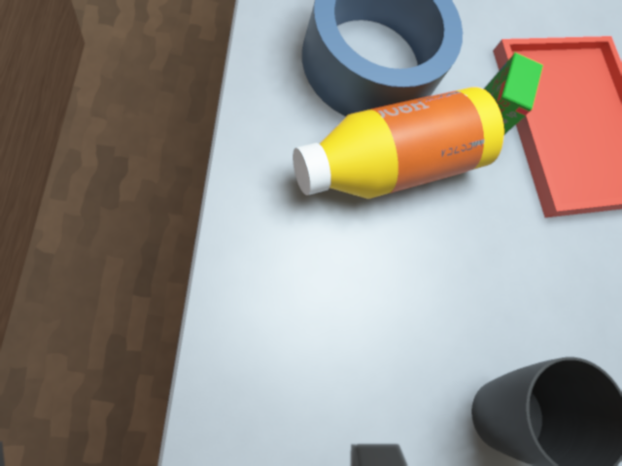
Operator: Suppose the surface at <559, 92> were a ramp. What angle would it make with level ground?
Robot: 0°.
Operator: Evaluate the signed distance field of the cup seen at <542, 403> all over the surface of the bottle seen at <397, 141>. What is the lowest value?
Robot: 13 cm.
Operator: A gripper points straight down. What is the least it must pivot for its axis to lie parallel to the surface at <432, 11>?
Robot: 1°.
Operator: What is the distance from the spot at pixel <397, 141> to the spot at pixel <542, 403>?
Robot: 18 cm.
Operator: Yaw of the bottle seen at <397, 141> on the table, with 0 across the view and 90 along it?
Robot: 20°.
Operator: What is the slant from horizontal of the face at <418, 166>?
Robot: 53°.
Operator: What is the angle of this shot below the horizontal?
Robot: 69°.
